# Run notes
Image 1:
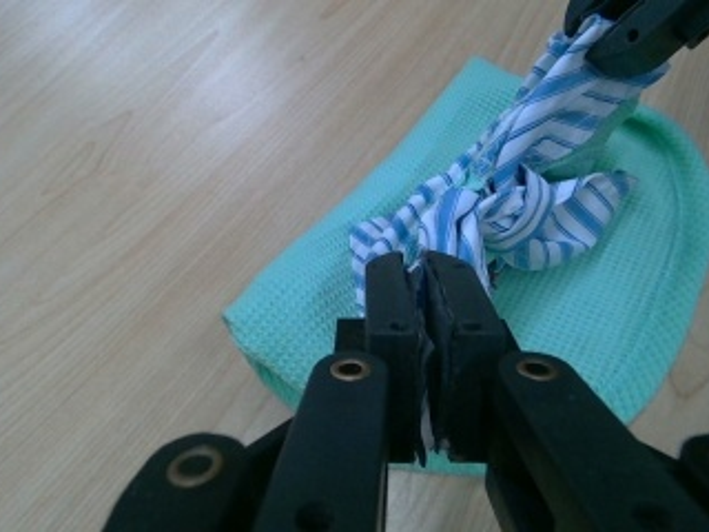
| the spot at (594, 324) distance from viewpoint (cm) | 16.4 |
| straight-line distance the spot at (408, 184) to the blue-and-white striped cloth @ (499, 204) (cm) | 6.2 |
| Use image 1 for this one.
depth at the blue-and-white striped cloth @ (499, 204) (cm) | 14.2 |
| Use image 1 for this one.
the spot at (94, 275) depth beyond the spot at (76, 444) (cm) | 3.5 |
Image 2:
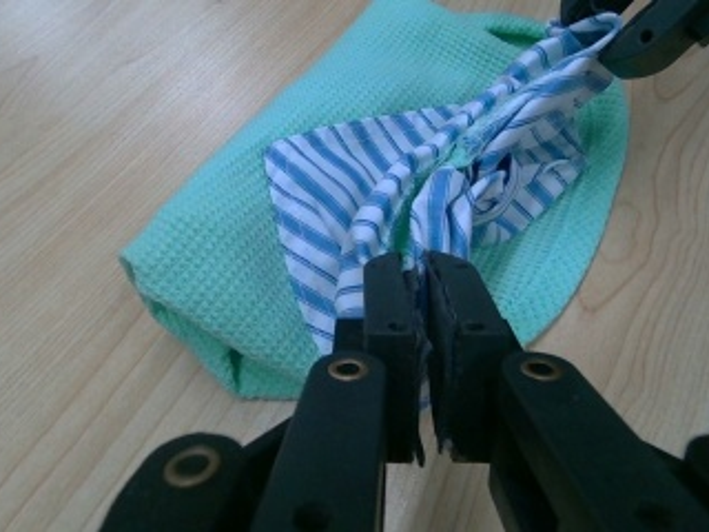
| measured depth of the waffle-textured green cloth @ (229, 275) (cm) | 12.2 |
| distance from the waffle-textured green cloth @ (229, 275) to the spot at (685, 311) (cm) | 13.4 |
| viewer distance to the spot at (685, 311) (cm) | 14.2 |
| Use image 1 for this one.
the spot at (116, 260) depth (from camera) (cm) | 21.1 |
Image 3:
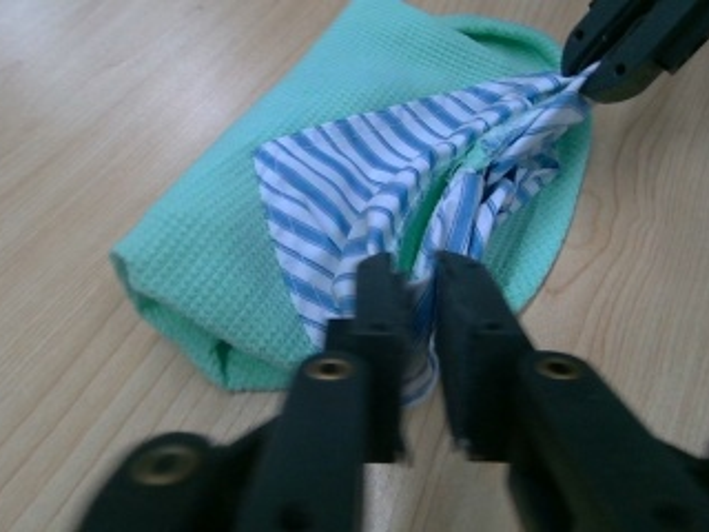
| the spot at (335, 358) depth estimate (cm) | 7.2 |
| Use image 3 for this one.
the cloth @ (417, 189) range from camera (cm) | 14.6 |
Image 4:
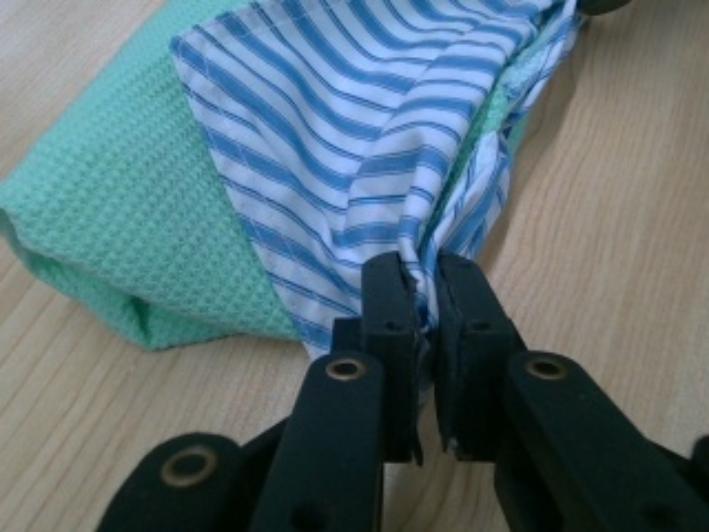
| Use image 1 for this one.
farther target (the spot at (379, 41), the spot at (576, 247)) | spot at (379, 41) |
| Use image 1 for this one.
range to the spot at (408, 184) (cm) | 19.8 |
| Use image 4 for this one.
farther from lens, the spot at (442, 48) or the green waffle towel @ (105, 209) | spot at (442, 48) |
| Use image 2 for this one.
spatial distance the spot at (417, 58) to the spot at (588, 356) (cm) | 12.6 |
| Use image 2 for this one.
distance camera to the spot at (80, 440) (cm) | 14.7 |
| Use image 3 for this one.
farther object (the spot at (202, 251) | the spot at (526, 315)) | spot at (526, 315) |
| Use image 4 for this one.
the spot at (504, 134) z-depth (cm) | 11.4 |
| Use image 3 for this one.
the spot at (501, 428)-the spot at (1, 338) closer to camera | spot at (501, 428) |
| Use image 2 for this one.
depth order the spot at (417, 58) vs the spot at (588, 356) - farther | spot at (417, 58) |
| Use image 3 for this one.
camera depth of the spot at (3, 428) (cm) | 15.2 |
